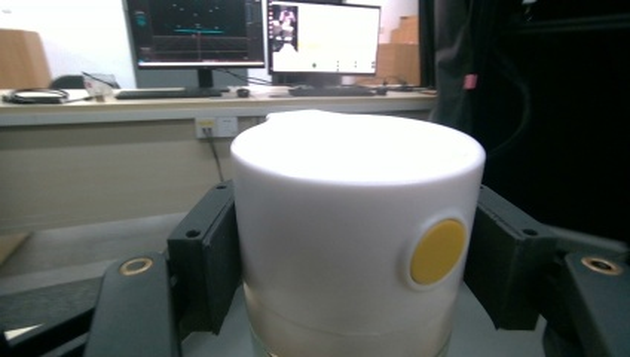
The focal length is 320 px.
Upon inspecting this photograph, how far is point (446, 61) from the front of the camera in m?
1.335

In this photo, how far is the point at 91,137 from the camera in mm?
1235

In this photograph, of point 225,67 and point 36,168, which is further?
point 225,67

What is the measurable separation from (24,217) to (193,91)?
84.5 cm

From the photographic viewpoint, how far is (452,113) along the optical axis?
135.6cm

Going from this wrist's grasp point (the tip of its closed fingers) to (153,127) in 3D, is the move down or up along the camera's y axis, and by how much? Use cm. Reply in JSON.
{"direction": "up", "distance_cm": 21.8}

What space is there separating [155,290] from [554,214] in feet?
5.495

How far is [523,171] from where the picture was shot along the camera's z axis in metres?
1.370

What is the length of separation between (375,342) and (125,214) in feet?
5.128

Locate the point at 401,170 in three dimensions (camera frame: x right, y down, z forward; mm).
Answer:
(16, -2, 60)

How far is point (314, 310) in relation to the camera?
0.067 metres

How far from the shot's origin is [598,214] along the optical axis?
1.258 metres

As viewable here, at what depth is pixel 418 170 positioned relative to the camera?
0.198 feet

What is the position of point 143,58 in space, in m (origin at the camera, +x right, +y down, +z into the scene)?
(-0.797, -0.562, 1.495)

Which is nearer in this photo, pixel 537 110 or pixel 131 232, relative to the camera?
pixel 537 110

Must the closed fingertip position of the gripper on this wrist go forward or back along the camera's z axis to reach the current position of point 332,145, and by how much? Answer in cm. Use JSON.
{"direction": "back", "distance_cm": 4.0}

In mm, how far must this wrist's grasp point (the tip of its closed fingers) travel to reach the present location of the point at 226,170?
1418

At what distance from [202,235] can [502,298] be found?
69 millimetres

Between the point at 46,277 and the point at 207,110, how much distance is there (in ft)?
3.260

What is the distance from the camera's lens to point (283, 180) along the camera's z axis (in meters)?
0.060

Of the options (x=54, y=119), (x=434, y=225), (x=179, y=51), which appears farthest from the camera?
(x=179, y=51)

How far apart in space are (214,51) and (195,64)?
115 mm

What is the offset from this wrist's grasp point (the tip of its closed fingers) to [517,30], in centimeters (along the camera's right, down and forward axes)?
(74.7, -56.2, 108.0)

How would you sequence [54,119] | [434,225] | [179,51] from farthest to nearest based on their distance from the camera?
[179,51]
[54,119]
[434,225]

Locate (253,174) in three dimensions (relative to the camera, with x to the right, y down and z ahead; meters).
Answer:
(-0.012, -0.001, 0.065)

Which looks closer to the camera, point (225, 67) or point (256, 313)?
point (256, 313)

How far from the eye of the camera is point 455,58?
4.254 ft
